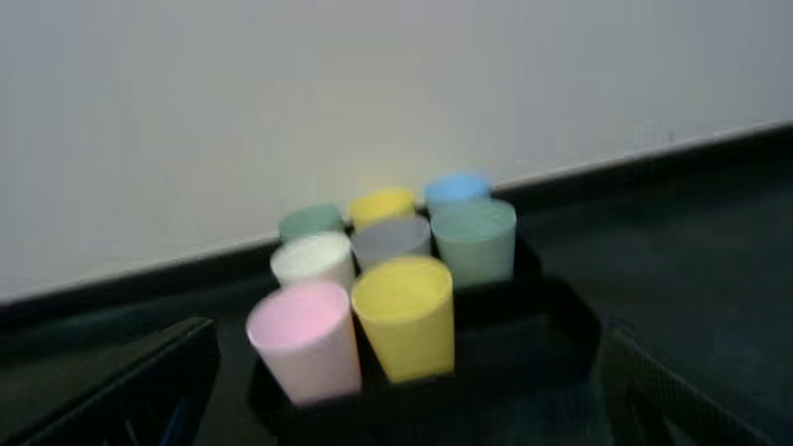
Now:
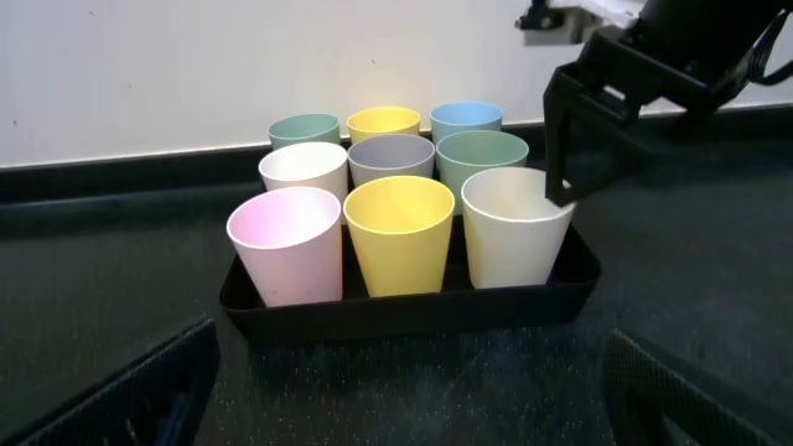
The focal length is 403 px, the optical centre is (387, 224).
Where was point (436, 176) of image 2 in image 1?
[435, 252]
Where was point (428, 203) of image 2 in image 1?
[428, 286]
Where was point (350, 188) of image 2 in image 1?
[356, 275]
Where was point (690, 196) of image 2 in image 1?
[681, 234]
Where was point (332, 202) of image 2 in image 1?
[340, 296]
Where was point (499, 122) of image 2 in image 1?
[489, 190]
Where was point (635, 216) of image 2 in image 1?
[631, 261]
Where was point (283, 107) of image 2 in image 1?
[287, 203]
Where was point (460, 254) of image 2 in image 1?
[468, 324]
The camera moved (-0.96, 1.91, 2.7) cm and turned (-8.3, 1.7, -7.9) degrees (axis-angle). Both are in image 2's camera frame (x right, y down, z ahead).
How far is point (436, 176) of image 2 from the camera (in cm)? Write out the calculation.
Match in image 1: (435, 252)
Lens distortion: small
Without the rotation = (435, 252) rotated by (8.3, -1.7, 7.9) degrees = (423, 199)
Shift in y = 199 - 176 = 23 px
Pixels from centre = 199 - 224 = -25 px
Depth = (focal length * move down - pixels from centre * move ahead) / shift = (403 * 1.91 - (-25) * 2.7) / 23 = (769.73 - (-67.5)) / 23 = 837.23 / 23 = 36.4 cm
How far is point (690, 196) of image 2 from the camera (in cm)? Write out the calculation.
Match in image 1: (681, 234)
Lens distortion: small
Without the rotation = (681, 234) rotated by (8.3, -1.7, 7.9) degrees = (663, 215)
Shift in x = 663 - 690 = -27 px
Pixels from centre = 663 - 387 = 276 px
Depth = (focal length * move right - pixels from centre * move ahead) / shift = (403 * (-0.96) - 276 * 2.7) / (-27) = (-386.88 - 745.2) / (-27) = -1132.08 / (-27) = 41.9 cm
